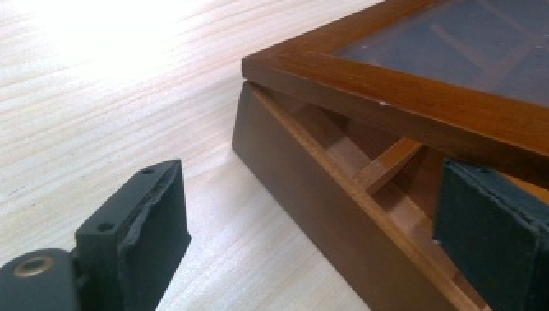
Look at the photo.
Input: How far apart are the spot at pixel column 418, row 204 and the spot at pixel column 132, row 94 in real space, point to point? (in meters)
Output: Around 0.177 m
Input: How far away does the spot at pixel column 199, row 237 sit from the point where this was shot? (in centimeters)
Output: Around 17.0 cm
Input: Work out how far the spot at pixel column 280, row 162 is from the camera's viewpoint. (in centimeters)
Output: Around 17.2 cm
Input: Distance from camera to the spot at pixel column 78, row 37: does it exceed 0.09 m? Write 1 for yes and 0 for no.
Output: 1
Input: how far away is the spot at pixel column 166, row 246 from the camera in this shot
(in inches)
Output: Around 3.3 in
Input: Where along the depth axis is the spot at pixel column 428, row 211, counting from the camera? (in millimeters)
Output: Around 200 mm
